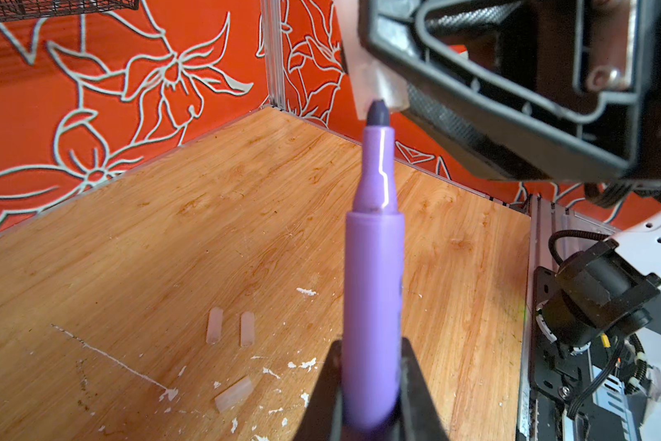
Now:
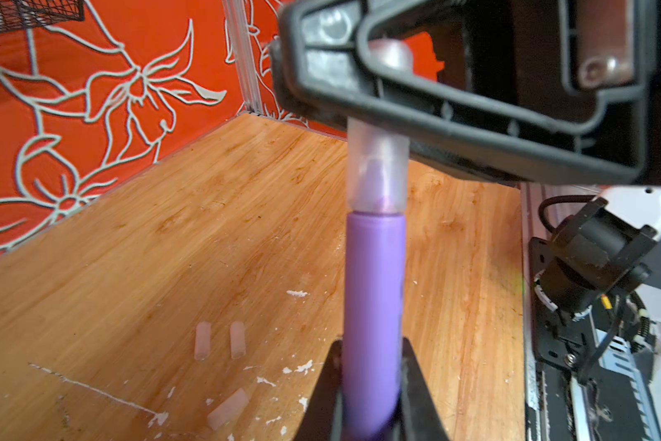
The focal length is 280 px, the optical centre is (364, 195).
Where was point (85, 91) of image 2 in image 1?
[125, 72]
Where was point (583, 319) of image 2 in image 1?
[581, 354]
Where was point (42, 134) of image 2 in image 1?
[81, 108]
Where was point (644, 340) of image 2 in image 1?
[639, 383]
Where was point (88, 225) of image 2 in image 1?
[114, 199]
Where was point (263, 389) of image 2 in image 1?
[268, 380]
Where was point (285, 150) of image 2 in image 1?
[304, 149]
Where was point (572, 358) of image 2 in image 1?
[566, 391]
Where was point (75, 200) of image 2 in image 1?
[103, 173]
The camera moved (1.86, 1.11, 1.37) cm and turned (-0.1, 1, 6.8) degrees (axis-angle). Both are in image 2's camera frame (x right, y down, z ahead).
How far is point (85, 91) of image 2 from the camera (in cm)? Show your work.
In image 1: (125, 72)
Lens distortion: small, but non-square pixels can throw off triangulation
Depth by eye ≈ 47.0 cm
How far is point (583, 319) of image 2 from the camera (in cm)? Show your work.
In image 1: (581, 354)
Lens distortion: small, but non-square pixels can throw off triangulation
Depth by eye ≈ 37.1 cm
